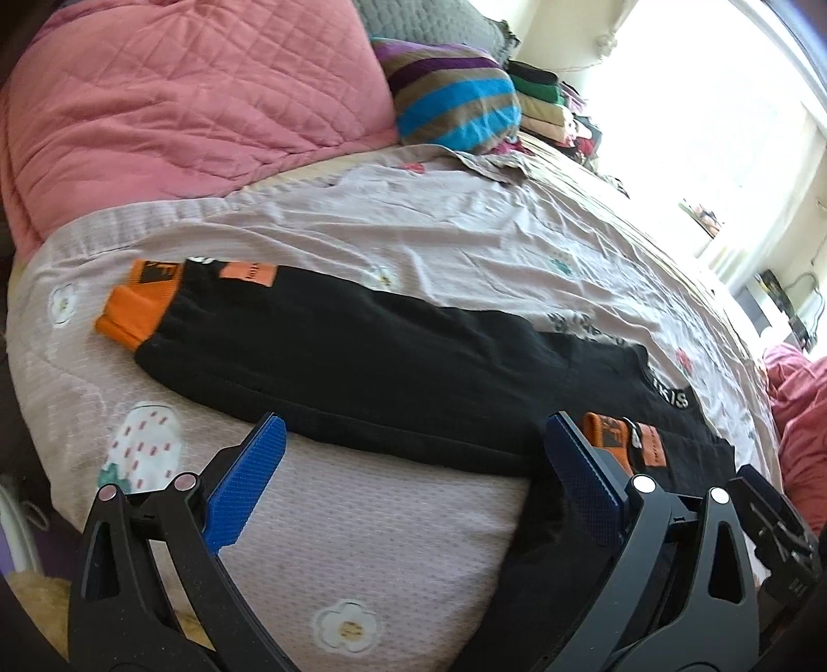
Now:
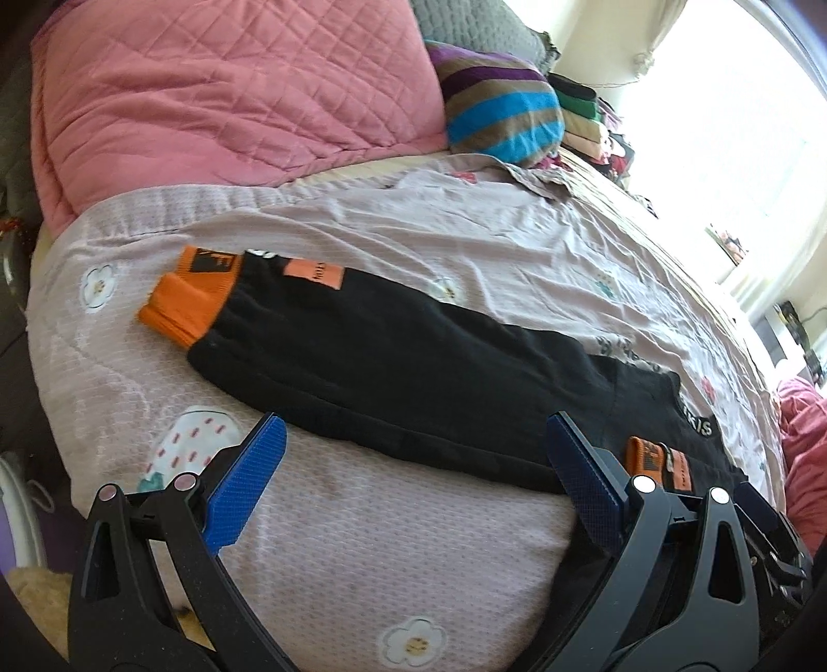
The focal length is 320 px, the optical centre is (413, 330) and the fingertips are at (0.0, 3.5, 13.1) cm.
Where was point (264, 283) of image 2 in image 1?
[202, 287]
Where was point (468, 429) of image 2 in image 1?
[392, 411]
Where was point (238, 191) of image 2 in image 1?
[184, 204]
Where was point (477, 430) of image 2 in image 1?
[403, 411]
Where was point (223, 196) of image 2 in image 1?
[171, 210]
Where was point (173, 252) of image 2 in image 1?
[126, 266]
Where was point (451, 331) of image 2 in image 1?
[380, 316]
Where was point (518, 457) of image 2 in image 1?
[450, 438]
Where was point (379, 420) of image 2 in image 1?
[301, 405]
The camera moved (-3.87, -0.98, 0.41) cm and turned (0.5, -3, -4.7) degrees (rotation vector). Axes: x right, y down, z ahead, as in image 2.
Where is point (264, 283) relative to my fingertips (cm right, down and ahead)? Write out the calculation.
Same point in image 1: (202, 287)
Lens distortion: too large to triangulate
Depth by eye ≈ 19.6 cm
Right of the camera ≈ -10.0 cm
Down from the camera ≈ -3.1 cm
From the fingertips = (right, down, depth) - fingertips = (-10.0, -3.1, 19.6) - (0.0, 3.5, 13.1) = (-10.0, -6.6, 6.5) cm
Would closing now pinch that exact spot? no
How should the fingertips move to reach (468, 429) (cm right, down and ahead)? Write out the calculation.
Same point in image 1: (392, 411)
Lens distortion: small
Without the rotation = (392, 411) rotated by (-0.5, 3, 4.7) degrees = (402, 412)
Shift in x = 402 - 468 = -66 px
Pixels from centre = 402 - 413 = -11 px
Depth = (focal length · move right - pixels from centre · move ahead) / shift = (320 · (-3.87) - (-11) · 0.41) / (-66) = (-1238.4 - (-4.51)) / (-66) = -1233.89 / (-66) = 18.7 cm
Right of the camera ≈ 3.4 cm
Down from the camera ≈ 6.1 cm
From the fingertips = (right, down, depth) - fingertips = (3.4, 6.1, 18.7) - (0.0, 3.5, 13.1) = (3.4, 2.6, 5.6) cm
Would closing now pinch that exact spot? no
